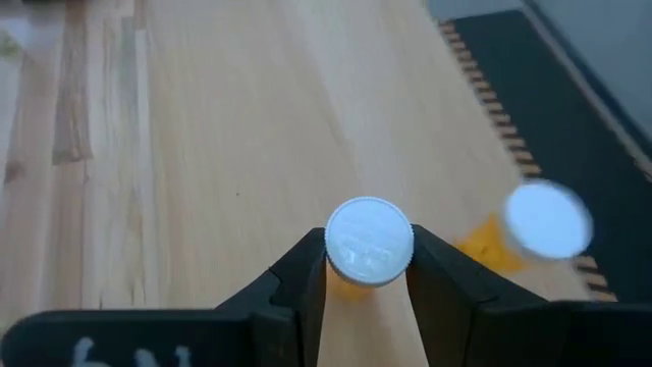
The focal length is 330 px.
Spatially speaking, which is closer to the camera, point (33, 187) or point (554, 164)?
point (33, 187)

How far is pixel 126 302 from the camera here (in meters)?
0.286

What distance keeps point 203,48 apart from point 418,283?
204 millimetres

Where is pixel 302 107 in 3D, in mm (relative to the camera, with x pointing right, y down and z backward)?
(-17, -47, -198)

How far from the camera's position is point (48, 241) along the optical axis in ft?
1.002

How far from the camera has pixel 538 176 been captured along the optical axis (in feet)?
4.344

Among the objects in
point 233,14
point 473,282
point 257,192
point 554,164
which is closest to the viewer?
point 473,282

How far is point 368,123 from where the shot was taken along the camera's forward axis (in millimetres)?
195

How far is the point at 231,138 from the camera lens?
18.7 cm

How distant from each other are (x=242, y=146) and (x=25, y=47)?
1.387 ft

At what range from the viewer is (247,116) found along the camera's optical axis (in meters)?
0.194

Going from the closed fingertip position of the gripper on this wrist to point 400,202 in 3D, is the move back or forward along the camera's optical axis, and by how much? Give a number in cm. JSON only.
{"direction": "forward", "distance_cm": 6.5}

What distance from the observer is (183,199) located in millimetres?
170

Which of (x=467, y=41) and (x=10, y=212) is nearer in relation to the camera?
(x=10, y=212)

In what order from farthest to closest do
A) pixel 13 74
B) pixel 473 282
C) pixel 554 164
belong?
pixel 554 164 > pixel 13 74 > pixel 473 282

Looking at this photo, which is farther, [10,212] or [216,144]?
[10,212]

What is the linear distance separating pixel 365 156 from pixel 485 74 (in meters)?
1.627

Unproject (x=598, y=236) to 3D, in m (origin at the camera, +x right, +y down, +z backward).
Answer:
(1.009, 0.191, -1.225)

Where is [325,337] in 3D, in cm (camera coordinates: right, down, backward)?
(-0.2, 6.7, -14.5)

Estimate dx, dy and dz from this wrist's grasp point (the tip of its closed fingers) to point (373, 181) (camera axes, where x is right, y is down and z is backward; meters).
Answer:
(0.013, -0.020, -0.069)

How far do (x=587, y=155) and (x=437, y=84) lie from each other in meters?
1.554

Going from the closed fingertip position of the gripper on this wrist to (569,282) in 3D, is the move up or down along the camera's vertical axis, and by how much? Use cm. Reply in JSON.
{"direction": "down", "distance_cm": 2.9}

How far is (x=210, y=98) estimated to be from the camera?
19.9cm

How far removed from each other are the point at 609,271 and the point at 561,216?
4.723 feet

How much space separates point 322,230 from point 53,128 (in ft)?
1.319

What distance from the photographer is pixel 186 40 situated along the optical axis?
219 millimetres

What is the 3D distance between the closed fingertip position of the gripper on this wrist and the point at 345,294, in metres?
0.053
